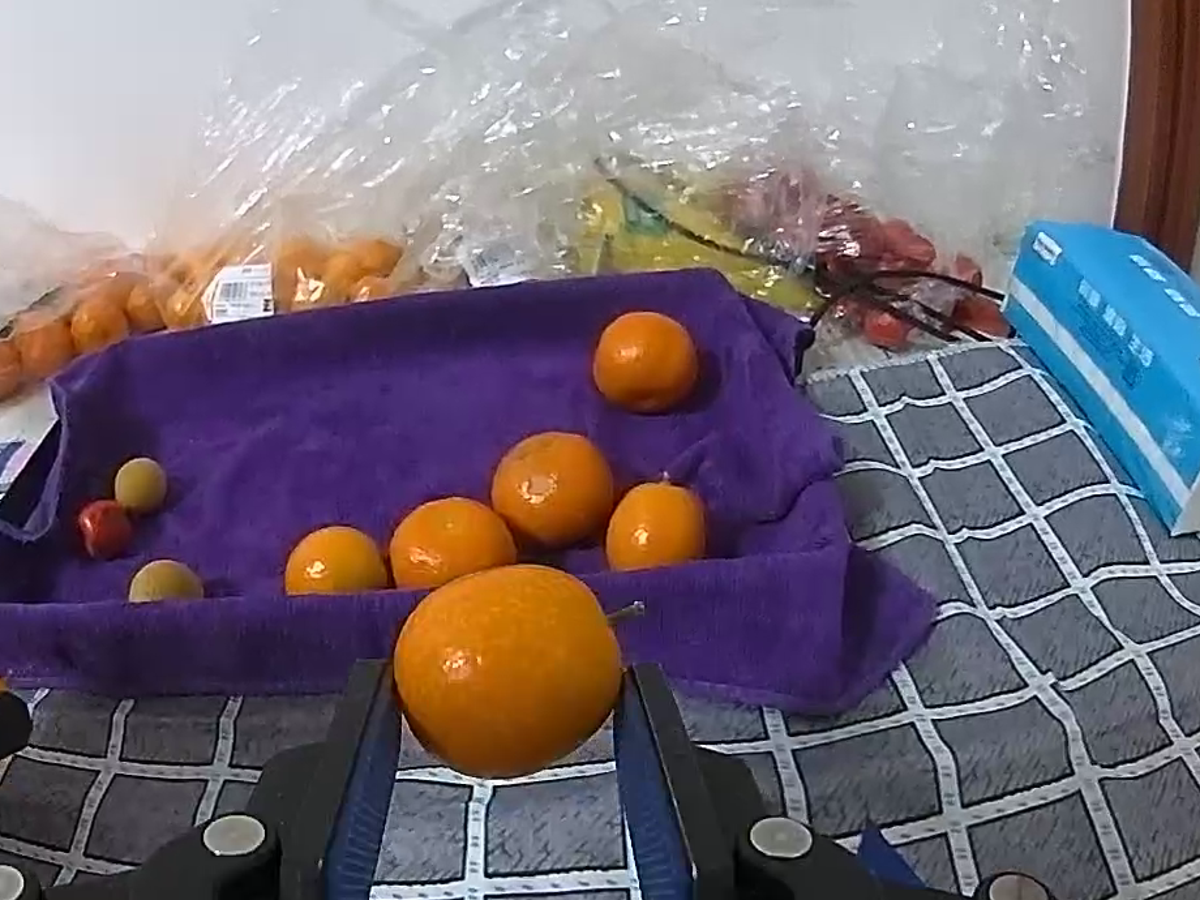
To fit around the yellowish fruit at (x=509, y=661), the fingers should spread 0.032 meters.
The segment joining the purple towel at (x=350, y=414) and the yellowish fruit at (x=509, y=661) has a length of 0.283 meters.
Between the yellowish fruit at (x=509, y=661) and the purple towel at (x=350, y=414), the one lying at greater depth is the purple towel.
